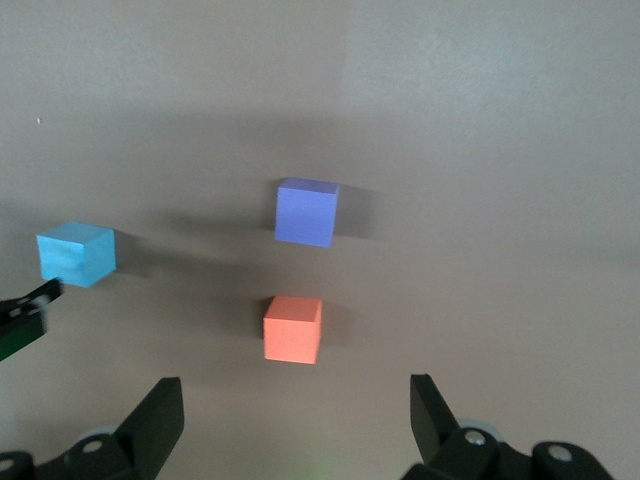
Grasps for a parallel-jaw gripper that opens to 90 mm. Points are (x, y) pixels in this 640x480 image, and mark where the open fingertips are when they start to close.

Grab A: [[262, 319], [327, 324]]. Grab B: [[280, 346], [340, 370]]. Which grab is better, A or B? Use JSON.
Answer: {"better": "A", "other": "finger_hits_object"}

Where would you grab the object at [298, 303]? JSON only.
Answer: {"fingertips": [[262, 327], [327, 328]]}

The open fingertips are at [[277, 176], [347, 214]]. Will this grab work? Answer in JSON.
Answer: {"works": true}

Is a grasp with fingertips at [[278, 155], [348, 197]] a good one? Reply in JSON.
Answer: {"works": false, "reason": "slips"}

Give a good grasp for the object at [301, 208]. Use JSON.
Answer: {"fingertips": [[274, 204], [345, 214]]}

